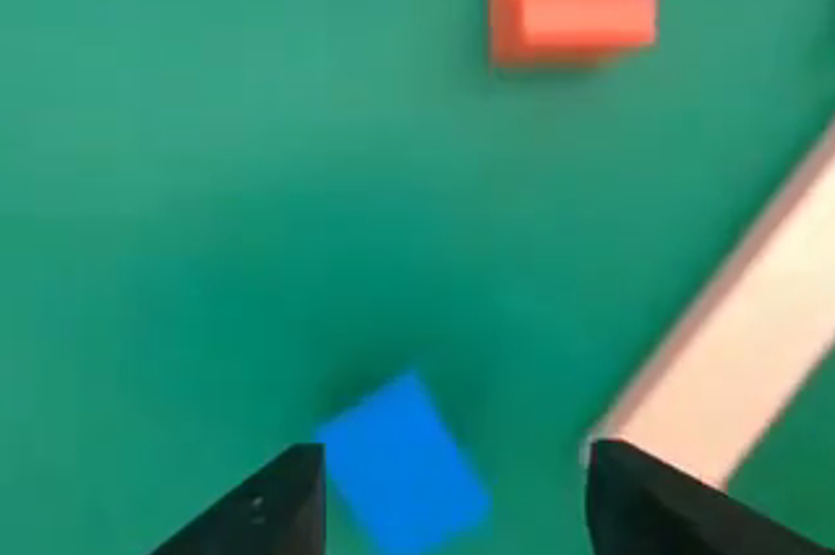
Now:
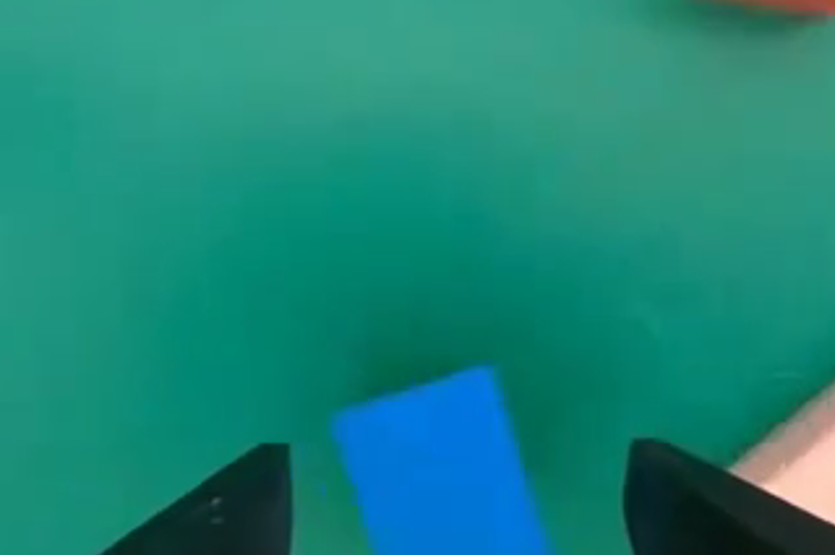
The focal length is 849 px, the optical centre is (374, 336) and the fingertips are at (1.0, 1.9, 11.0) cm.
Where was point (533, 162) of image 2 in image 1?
[413, 209]
